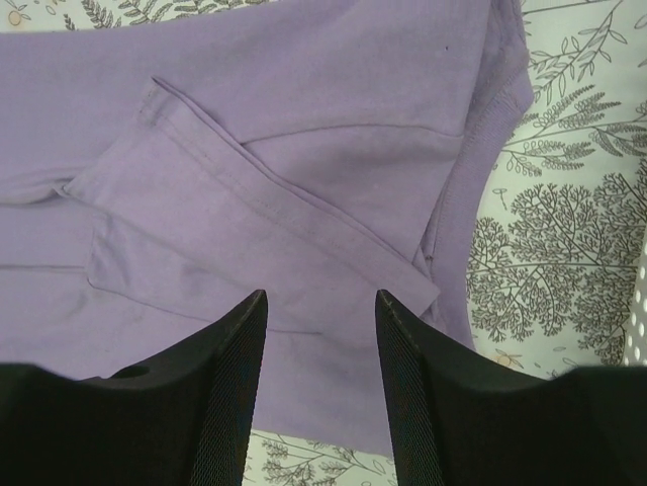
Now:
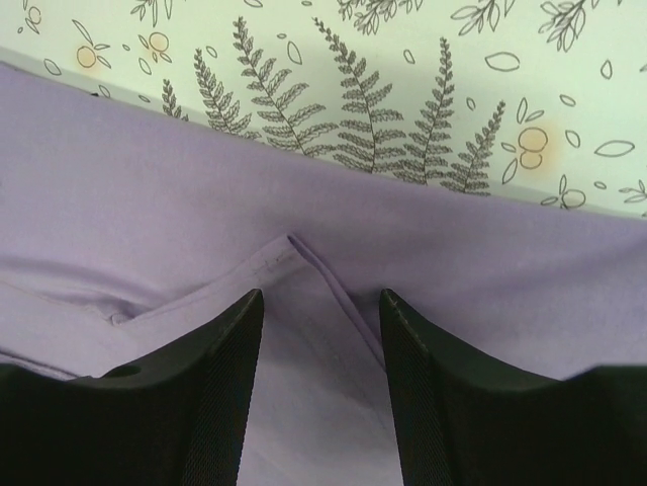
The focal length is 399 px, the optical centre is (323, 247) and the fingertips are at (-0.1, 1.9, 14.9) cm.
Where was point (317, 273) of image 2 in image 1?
[182, 103]
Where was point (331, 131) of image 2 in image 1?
[169, 8]
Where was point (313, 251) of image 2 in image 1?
[174, 87]
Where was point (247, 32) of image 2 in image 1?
out of view
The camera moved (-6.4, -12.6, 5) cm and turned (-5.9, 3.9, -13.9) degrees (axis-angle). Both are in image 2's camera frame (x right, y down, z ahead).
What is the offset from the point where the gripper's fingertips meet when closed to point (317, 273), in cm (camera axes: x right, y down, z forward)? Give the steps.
In image 1: (182, 103)
Lens distortion: small
Without the rotation = (182, 103) rotated by (5.9, -3.9, 13.9) degrees = (190, 15)
Parallax in y = 15 - 273 = -258 px
Pixels from centre = 15 - 247 = -232 px
Depth = (focal length × move down - pixels from centre × move ahead) / parallax = (399 × (-12.6) - (-232) × 5) / (-258) = (-5027.4 - (-1160)) / (-258) = -3867.4 / (-258) = 15.0 cm
Right of the camera = (x - centre x) × depth / focal length = (317 - 323) × 15.0 / 399 = -0.2 cm
Down from the camera = (y - centre y) × depth / focal length = (273 - 247) × 15.0 / 399 = 1.0 cm
Offset = (right, down, depth) - fingertips = (-0.2, 1.0, 15.0) - (-0.1, 1.9, 14.9) = (-0.1, -0.9, 0.1) cm
Would closing now pinch that exact spot? maybe
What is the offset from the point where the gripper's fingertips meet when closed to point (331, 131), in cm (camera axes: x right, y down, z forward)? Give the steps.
In image 1: (169, 8)
Lens distortion: small
Without the rotation = (169, 8) rotated by (5.9, -3.9, 13.9) degrees = (198, -96)
Parallax in y = -96 - 131 = -227 px
Pixels from centre = -96 - 247 = -343 px
Depth = (focal length × move down - pixels from centre × move ahead) / parallax = (399 × (-12.6) - (-343) × 5) / (-227) = (-5027.4 - (-1715)) / (-227) = -3312.4 / (-227) = 14.6 cm
Right of the camera = (x - centre x) × depth / focal length = (331 - 323) × 14.6 / 399 = 0.3 cm
Down from the camera = (y - centre y) × depth / focal length = (131 - 247) × 14.6 / 399 = -4.2 cm
Offset = (right, down, depth) - fingertips = (0.3, -4.2, 14.6) - (-0.1, 1.9, 14.9) = (0.4, -6.1, -0.3) cm
Would closing now pinch that exact spot? no
